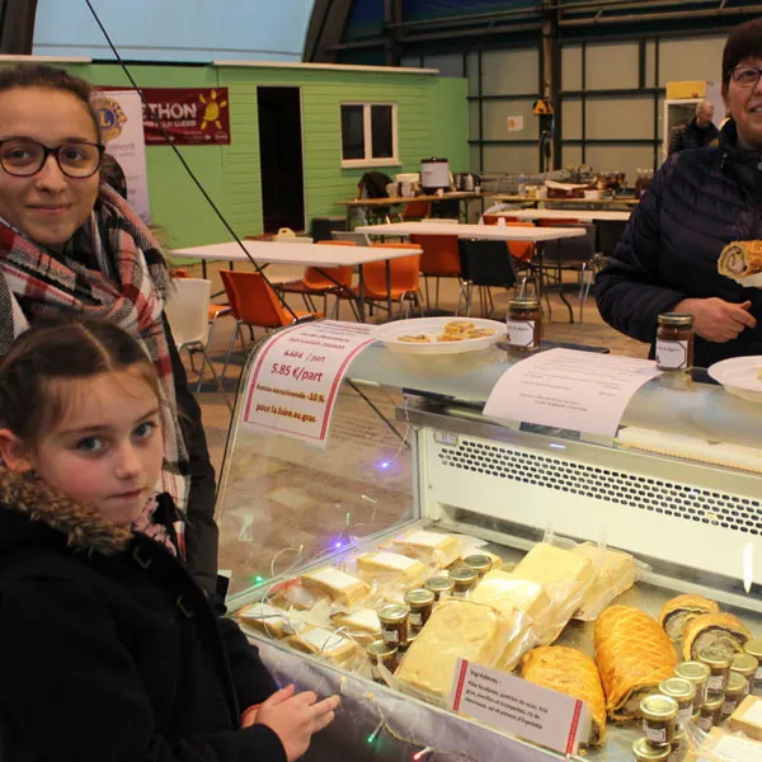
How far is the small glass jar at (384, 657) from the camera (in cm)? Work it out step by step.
Opposite edges: (379, 638), (379, 681)
Actual size ~ 7.8 cm
Apparent size = 681 - 638 = 43 px
Focal length ~ 930 px
Distance = focal length * actual size / apparent size = 930 * 7.8 / 43 = 168.7 cm
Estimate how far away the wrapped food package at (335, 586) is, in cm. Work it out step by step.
Opposite edges: (302, 574), (369, 596)
Actual size ~ 14.8 cm
Apparent size = sqrt((369 - 302)**2 + (596 - 574)**2) = 71 px
Distance = focal length * actual size / apparent size = 930 * 14.8 / 71 = 193.9 cm
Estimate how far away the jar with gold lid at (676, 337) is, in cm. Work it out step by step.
Opposite edges: (675, 312), (673, 370)
Actual size ~ 10.2 cm
Apparent size = sqrt((675 - 673)**2 + (370 - 312)**2) = 58 px
Distance = focal length * actual size / apparent size = 930 * 10.2 / 58 = 163.6 cm
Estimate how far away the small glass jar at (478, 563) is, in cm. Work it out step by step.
Opposite edges: (462, 563), (494, 563)
Actual size ~ 6.8 cm
Apparent size = 494 - 462 = 32 px
Distance = focal length * actual size / apparent size = 930 * 6.8 / 32 = 197.6 cm
